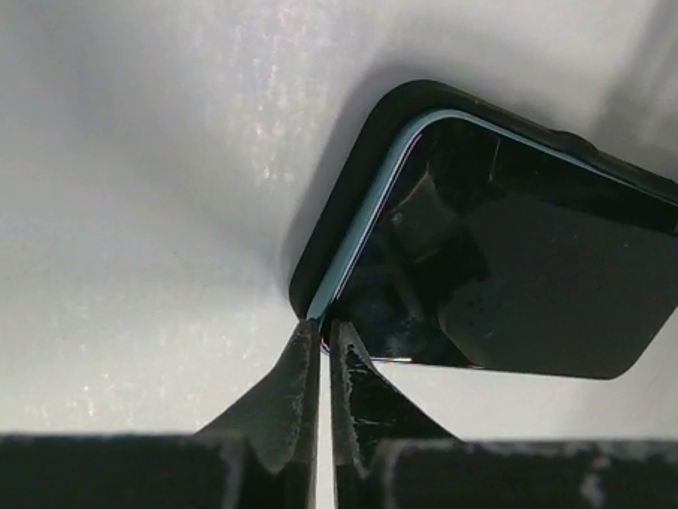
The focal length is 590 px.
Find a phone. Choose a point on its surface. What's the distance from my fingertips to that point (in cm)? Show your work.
Where the fingertips would meet: at (327, 335), depth ≈ 14.9 cm
Phone: at (481, 238), depth ≈ 15.8 cm
Ahead = object depth − fingertip depth = 15.8 − 14.9 = 0.9 cm
Right of the fingertips ≈ 4.1 cm
Down from the fingertips ≈ -2.5 cm
Distance = √(ahead² + right² + down²) = √(0.9² + 4.1² + (-2.5)²) = 4.9 cm
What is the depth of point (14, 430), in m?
0.151
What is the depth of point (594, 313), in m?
0.198
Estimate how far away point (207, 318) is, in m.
0.155
